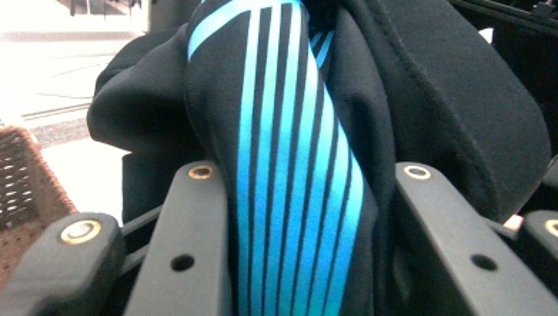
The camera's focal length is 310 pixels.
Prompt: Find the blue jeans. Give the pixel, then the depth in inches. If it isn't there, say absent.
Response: absent

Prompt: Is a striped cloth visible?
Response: yep

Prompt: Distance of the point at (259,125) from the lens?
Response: 2.9 in

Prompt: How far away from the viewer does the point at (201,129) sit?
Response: 3.3 in

